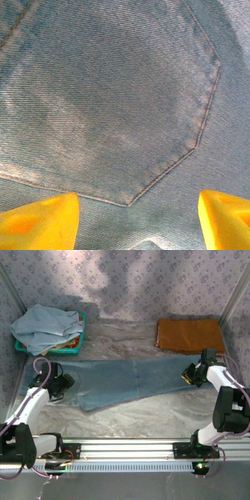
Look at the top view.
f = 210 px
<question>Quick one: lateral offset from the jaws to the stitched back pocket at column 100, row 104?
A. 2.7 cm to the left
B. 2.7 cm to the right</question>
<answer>A. 2.7 cm to the left</answer>
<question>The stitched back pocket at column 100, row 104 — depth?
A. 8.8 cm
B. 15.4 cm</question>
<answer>B. 15.4 cm</answer>
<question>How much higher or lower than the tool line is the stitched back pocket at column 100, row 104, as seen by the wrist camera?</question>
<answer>2.0 cm up</answer>
